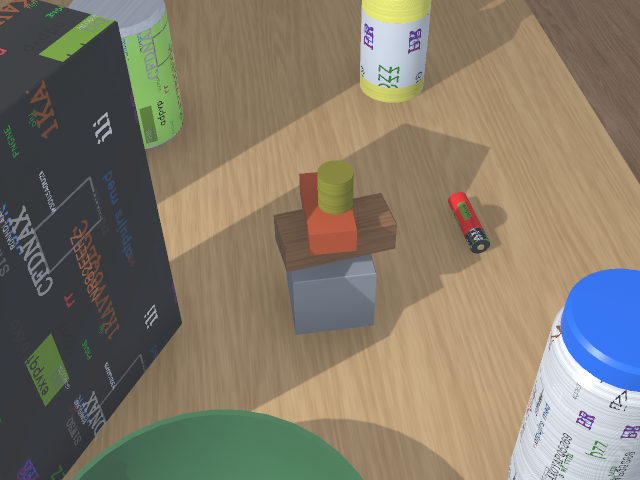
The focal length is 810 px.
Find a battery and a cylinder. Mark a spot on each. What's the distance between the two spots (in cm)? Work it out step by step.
Battery: at (468, 222), depth ≈ 56.8 cm
Cylinder: at (335, 187), depth ≈ 45.0 cm
Difference in the image plane ≈ 9.7 cm
Depth difference = 56.8 - 45.0 = 11.8 cm
Distance = sqrt(difference in the image plane^2 + depth difference^2) = sqrt(9.7^2 + 11.8^2) = 15.3 cm
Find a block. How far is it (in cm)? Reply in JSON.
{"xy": [324, 224], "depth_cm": 45.9}
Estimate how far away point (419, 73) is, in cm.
68.1
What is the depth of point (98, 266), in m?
0.416
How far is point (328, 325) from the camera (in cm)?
51.5
